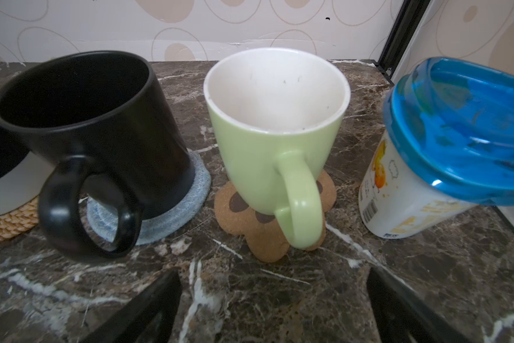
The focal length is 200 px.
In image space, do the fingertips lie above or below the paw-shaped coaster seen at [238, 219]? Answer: below
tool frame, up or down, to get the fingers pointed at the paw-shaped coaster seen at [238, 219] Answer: down
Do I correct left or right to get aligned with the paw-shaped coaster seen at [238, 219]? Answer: left
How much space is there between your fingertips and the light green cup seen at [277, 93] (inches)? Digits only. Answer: 4.6
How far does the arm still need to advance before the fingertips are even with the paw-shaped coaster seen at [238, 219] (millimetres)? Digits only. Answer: 74
